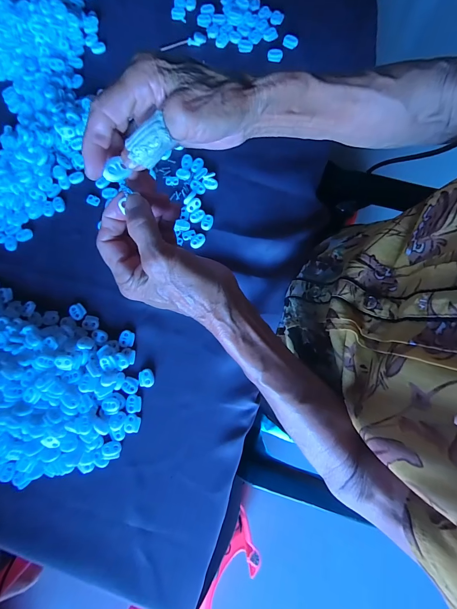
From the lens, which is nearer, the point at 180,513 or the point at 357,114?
the point at 357,114

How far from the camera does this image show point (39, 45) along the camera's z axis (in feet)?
1.458

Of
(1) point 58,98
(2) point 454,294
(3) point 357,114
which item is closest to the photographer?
(2) point 454,294

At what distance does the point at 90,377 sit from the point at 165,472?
0.145 meters

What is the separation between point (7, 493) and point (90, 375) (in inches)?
6.66

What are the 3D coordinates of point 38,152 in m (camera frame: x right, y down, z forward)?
(-0.263, -0.210, 0.406)

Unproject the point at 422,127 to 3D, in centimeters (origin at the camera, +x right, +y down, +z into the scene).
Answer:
(18.7, -17.0, 28.3)

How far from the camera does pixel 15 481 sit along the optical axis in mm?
348

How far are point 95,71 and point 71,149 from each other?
0.477 feet

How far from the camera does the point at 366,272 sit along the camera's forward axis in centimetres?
30.4

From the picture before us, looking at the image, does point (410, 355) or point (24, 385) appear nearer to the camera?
point (410, 355)

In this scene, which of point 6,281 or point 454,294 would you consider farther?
point 6,281

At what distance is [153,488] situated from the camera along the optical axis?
0.349m

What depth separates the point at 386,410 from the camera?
0.235m

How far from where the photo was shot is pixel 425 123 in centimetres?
27.8

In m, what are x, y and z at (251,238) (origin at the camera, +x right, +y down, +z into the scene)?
(0.031, -0.089, 0.397)

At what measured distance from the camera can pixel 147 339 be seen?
380 mm

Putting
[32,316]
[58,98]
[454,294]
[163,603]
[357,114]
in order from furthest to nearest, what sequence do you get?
[58,98] → [32,316] → [163,603] → [357,114] → [454,294]

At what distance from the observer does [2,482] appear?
348mm

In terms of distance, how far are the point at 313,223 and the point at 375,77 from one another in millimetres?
176

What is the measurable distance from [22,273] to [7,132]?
215 mm

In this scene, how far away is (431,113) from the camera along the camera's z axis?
273mm

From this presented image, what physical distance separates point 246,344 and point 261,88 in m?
0.187
